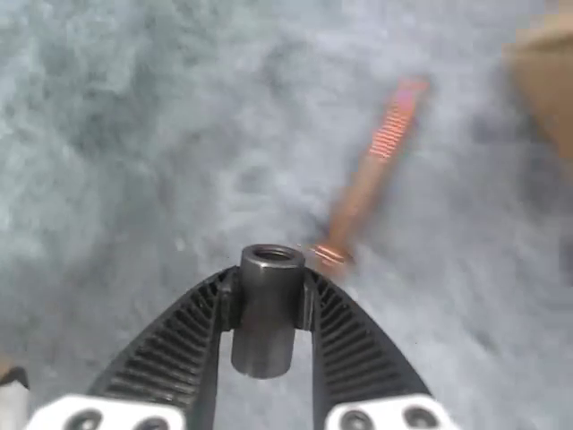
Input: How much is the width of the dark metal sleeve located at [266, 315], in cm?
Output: About 1.7 cm across.
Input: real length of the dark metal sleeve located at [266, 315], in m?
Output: Maybe 0.040 m.
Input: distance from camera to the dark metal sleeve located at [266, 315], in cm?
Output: About 11.6 cm from the camera.
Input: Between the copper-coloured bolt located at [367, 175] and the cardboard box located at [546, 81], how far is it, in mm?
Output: Roughly 67 mm.
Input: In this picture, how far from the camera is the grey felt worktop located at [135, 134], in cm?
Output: I'd say 14.8 cm.
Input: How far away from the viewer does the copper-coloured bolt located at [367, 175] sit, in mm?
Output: About 149 mm.
